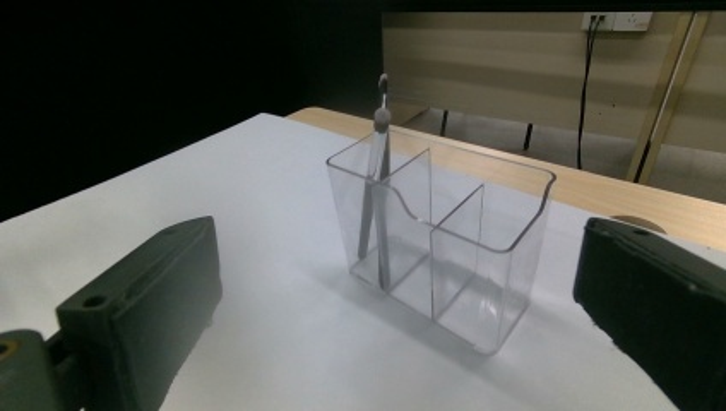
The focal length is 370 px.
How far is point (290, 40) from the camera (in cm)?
100.7
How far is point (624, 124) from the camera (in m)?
1.21
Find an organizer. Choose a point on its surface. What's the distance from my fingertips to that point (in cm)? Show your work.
Where the fingertips would meet: at (391, 226), depth ≈ 11.2 cm
Organizer: at (442, 225), depth ≈ 21.1 cm
Ahead = object depth - fingertip depth = 21.1 - 11.2 = 9.9 cm
Right of the fingertips ≈ 3.7 cm
Down from the fingertips ≈ 0.5 cm
Total distance = √(ahead² + right² + down²) = √(9.9² + 3.7² + 0.5²) = 10.6 cm
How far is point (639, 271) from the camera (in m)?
0.06
